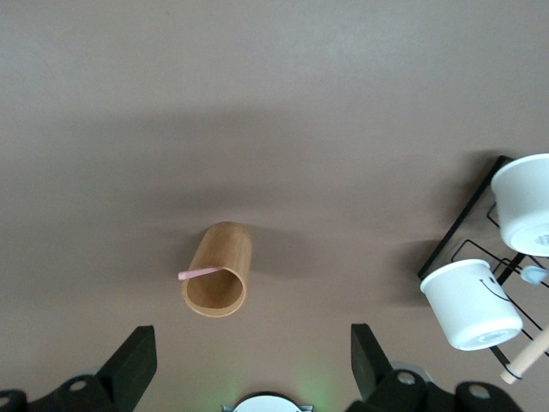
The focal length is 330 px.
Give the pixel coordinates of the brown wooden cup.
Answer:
(220, 273)

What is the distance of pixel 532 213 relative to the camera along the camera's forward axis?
35.1 cm

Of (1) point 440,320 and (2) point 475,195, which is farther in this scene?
(2) point 475,195

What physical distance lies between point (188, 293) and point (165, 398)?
386mm

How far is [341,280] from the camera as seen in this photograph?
558 millimetres

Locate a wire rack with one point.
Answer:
[459, 233]

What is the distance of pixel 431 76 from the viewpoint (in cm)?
43.6

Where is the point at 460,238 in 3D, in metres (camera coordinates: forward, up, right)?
(0.521, -0.049, 0.290)

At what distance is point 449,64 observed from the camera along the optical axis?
43.0 cm

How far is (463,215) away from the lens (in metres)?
0.50

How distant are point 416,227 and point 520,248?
15.0cm

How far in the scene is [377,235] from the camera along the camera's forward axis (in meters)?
0.53

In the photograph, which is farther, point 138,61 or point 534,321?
point 534,321

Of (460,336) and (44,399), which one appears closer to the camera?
(44,399)

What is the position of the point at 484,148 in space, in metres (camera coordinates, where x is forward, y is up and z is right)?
(0.470, 0.084, 0.297)

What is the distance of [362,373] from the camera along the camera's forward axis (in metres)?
0.13

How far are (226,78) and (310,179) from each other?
0.18m

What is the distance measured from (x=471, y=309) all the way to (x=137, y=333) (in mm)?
397

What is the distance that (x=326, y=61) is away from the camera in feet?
1.41

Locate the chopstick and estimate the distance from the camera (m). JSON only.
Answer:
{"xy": [199, 273], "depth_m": 0.405}
